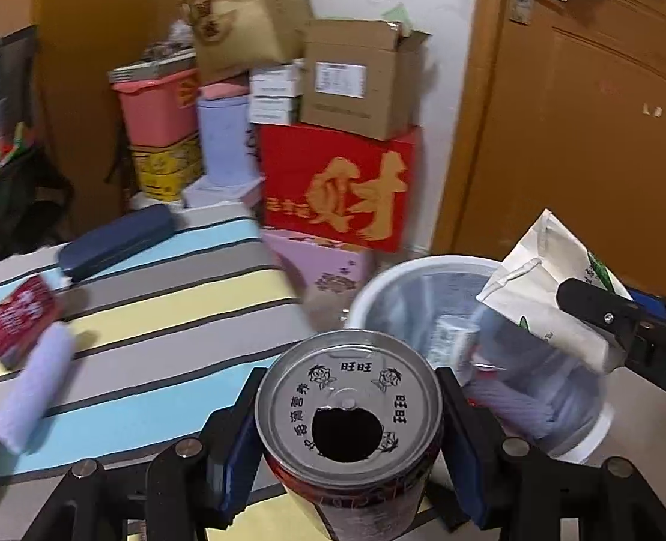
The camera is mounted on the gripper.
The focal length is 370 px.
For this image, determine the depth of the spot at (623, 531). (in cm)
Its depth is about 4.0 cm.
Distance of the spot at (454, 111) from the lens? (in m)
It's about 0.843 m away.
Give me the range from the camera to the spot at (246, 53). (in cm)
The depth is 72.8 cm.
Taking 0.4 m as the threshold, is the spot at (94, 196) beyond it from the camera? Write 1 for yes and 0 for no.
1
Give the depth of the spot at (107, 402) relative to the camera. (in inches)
It's roughly 8.6 in from the lens.
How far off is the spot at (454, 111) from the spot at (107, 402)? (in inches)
About 36.5 in.
